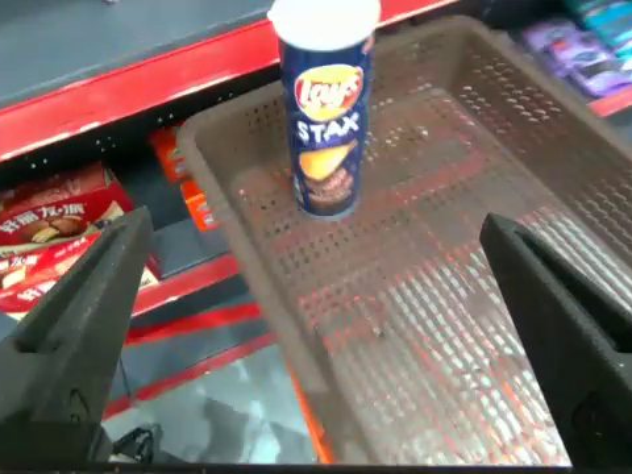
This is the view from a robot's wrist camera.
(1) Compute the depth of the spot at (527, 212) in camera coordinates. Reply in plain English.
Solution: Looks like 47.1 cm.
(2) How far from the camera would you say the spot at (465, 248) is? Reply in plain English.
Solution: The spot at (465, 248) sits about 45.4 cm away.
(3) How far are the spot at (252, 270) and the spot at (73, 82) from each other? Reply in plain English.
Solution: 23.5 cm
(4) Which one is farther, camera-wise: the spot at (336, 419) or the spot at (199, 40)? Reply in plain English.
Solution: The spot at (199, 40) is more distant.
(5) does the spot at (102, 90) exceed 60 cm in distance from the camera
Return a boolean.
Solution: false
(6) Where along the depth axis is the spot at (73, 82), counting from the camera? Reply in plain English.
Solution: About 37.5 cm.
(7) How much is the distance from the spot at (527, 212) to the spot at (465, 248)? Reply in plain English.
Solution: They're about 8.0 cm apart.
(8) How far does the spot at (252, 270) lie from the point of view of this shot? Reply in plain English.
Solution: 35.1 cm, roughly.
